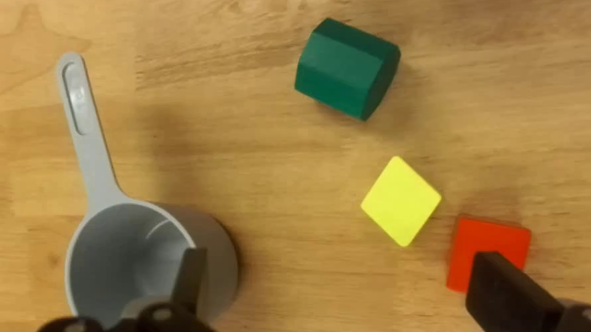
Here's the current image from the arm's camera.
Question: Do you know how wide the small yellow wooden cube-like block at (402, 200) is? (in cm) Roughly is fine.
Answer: 3 centimetres

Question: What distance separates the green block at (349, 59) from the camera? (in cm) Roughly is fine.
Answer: 22 centimetres

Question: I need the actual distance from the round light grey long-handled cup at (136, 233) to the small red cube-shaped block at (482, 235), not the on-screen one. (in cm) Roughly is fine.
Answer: 19 centimetres

